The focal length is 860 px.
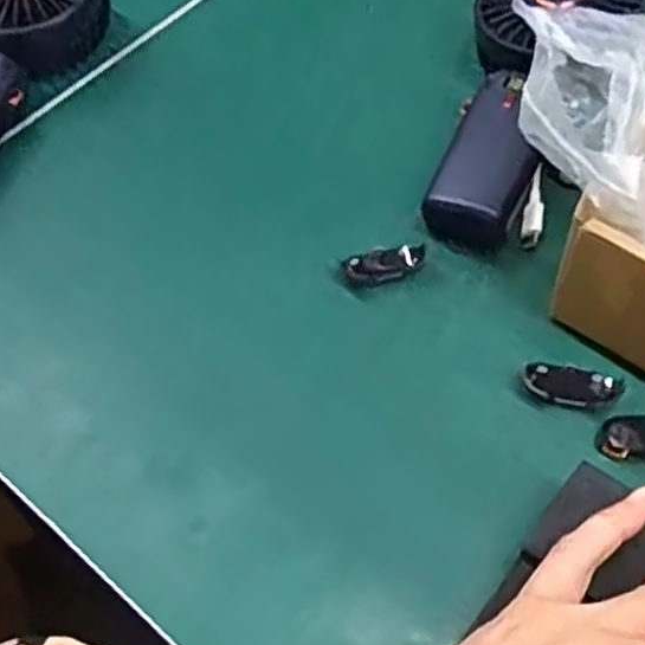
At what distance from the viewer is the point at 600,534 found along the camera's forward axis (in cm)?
29.9

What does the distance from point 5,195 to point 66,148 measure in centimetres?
4.4

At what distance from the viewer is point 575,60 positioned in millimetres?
387

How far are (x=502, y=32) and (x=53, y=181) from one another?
255mm

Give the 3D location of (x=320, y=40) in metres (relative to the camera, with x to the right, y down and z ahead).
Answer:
(-0.002, -0.184, 0.582)

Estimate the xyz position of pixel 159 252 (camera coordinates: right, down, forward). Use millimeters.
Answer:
(-85, -36, 449)

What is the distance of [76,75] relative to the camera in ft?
1.768

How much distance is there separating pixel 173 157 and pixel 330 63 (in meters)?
0.139

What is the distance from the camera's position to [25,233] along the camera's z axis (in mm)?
455

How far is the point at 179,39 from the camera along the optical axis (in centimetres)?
54.6

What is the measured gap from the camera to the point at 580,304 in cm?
38.4

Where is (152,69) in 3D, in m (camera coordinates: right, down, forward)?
(-0.102, -0.150, 0.522)

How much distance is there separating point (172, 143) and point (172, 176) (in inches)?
0.98

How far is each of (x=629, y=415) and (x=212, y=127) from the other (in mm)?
281

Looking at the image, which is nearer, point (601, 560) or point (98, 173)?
point (601, 560)

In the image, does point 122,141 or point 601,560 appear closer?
point 601,560

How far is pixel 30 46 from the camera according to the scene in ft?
1.636

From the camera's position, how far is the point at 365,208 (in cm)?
45.8

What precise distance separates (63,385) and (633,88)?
28.1 cm

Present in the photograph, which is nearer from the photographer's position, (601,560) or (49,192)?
(601,560)

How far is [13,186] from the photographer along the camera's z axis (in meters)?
0.482
